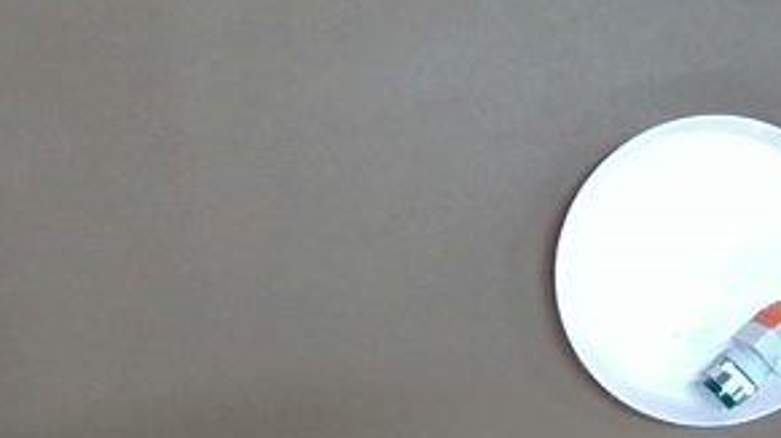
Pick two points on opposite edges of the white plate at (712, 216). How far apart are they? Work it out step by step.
Physical span ≈ 18.5 cm
Edge pixels: (712, 116), (712, 425)
Apparent span = 425 − 116 = 309 px
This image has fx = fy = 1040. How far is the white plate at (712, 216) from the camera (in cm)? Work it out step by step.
Depth = focal length × physical span / apparent span = 1040 × 18.5 / 309 = 62.3 cm
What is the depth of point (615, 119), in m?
0.625
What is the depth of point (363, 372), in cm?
64.6
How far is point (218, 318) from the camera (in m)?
0.645
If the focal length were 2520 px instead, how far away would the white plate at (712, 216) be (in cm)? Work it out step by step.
Depth = focal length × physical span / apparent span = 2520 × 18.5 / 309 = 150.9 cm
